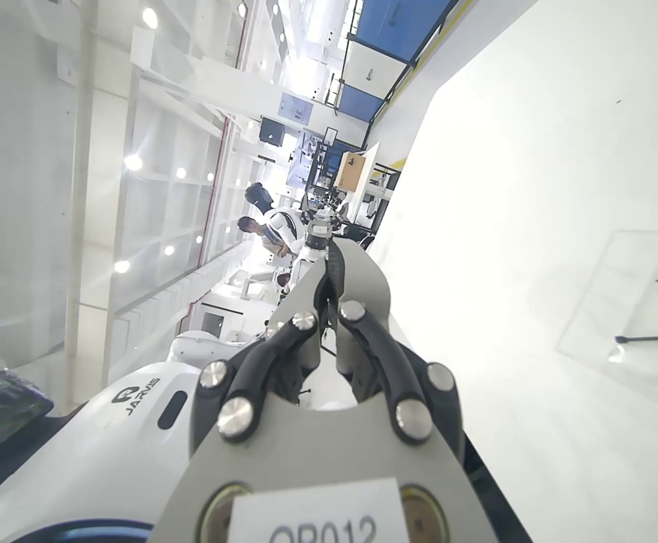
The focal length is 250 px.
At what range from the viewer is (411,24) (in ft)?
9.06

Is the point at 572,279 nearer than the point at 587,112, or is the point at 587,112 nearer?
the point at 572,279

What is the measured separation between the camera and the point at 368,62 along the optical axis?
11.833 feet

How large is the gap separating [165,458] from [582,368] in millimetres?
479

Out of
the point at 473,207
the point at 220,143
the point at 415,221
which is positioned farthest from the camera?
the point at 220,143

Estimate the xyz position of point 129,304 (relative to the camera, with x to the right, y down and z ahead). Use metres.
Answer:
(-3.497, 0.780, 3.917)

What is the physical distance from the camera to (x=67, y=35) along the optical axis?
2.26 meters

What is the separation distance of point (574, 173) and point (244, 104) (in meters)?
4.27

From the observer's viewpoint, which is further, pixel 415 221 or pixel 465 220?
pixel 415 221

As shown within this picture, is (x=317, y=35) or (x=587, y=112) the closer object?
(x=587, y=112)

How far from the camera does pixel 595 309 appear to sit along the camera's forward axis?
0.19m

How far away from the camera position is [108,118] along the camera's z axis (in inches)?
105.08

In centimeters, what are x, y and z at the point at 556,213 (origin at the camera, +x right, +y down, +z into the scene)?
(23.2, -4.7, 24.1)

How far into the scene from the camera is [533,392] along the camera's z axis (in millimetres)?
212

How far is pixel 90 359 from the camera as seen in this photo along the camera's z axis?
3.26 m

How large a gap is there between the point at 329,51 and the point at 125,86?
4108 mm

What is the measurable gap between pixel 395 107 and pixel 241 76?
238.6 centimetres

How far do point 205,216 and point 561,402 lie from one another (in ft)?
20.18

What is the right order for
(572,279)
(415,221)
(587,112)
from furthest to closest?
1. (415,221)
2. (587,112)
3. (572,279)

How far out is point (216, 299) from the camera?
5.68 metres

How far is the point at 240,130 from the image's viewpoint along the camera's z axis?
529.5cm

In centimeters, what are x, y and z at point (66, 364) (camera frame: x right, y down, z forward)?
(-370.2, 146.8, 314.1)

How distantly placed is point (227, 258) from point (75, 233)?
9.961 ft
